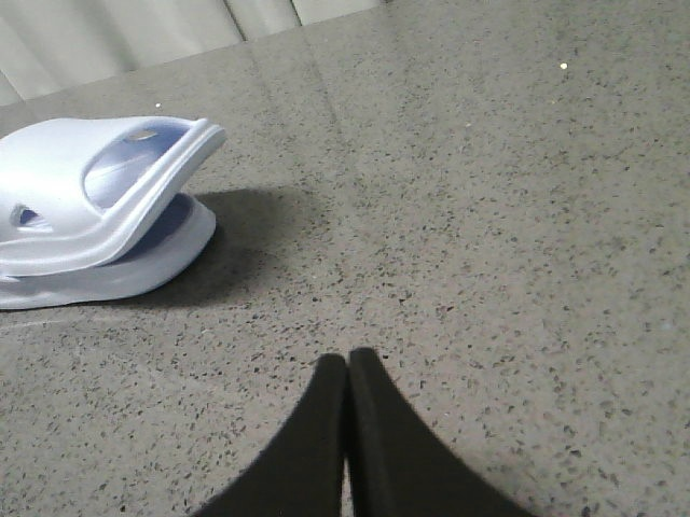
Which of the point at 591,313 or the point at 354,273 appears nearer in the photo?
the point at 591,313

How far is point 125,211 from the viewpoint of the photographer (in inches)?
9.35

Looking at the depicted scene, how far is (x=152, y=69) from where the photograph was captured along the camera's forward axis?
0.650 m

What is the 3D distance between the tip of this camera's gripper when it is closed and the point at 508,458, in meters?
0.084

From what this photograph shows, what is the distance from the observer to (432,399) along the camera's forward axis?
197mm

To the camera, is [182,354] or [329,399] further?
[182,354]

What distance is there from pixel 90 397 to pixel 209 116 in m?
0.287

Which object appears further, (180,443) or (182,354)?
(182,354)

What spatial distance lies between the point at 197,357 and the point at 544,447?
0.160m

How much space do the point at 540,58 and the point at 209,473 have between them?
318 mm

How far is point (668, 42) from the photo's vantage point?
0.319 metres

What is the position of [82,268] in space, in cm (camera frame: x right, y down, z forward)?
(-13.1, 1.0, 26.1)

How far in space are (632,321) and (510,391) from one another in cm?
5.2

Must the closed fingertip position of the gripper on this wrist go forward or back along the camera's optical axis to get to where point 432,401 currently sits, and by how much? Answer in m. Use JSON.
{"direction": "forward", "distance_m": 0.079}

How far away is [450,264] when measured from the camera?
0.803ft

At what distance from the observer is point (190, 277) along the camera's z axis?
0.305 m

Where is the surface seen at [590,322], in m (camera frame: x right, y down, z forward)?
(0.090, 0.028, 0.199)

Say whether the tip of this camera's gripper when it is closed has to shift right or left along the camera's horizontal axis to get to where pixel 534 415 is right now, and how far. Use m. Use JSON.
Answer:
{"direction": "right", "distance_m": 0.062}

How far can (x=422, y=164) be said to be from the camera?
1.023ft

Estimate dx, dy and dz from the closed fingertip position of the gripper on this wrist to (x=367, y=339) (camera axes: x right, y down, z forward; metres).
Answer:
(0.007, 0.008, 0.111)

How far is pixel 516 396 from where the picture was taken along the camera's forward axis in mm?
187

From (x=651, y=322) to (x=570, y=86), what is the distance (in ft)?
0.592

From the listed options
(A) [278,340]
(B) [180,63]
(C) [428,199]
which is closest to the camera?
(A) [278,340]

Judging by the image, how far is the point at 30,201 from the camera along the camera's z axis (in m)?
0.251

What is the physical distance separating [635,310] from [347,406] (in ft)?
0.491

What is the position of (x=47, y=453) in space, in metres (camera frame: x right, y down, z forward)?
(-0.137, 0.094, 0.242)

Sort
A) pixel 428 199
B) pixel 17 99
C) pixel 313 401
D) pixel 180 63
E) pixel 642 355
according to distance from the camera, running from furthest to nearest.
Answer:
pixel 17 99 > pixel 180 63 > pixel 428 199 > pixel 642 355 > pixel 313 401
